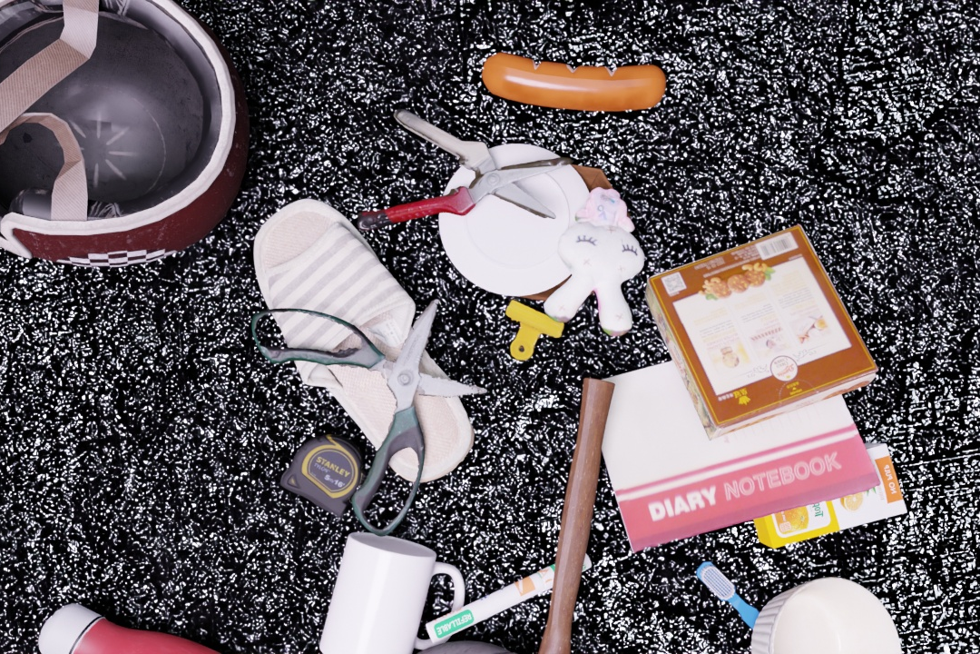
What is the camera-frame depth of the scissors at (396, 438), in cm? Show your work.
Opposite edges: (272, 309), (386, 535)
Physical span across the view ≈ 20.9 cm
Span in the image = √((386 - 272)² + (535 - 309)²) = 253 px
Focal length ≈ 830 px
Distance = focal length · physical span / span in the image = 830 · 20.9 / 253 = 68.6 cm
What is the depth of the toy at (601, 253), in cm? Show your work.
Opposite edges: (596, 187), (566, 321)
Physical span across the view ≈ 11.6 cm
Span in the image = √((596 - 566)² + (321 - 187)²) = 137 px
Distance = focal length · physical span / span in the image = 830 · 11.6 / 137 = 70.3 cm
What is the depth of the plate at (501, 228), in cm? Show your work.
Opposite edges: (513, 144), (513, 296)
Physical span across the view ≈ 13.2 cm
Span in the image = 296 - 144 = 152 px
Distance = focal length · physical span / span in the image = 830 · 13.2 / 152 = 72.1 cm
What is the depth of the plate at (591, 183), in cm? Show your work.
Opposite edges: (596, 167), (545, 300)
Physical span across the view ≈ 12.6 cm
Span in the image = √((596 - 545)² + (300 - 167)²) = 142 px
Distance = focal length · physical span / span in the image = 830 · 12.6 / 142 = 73.6 cm
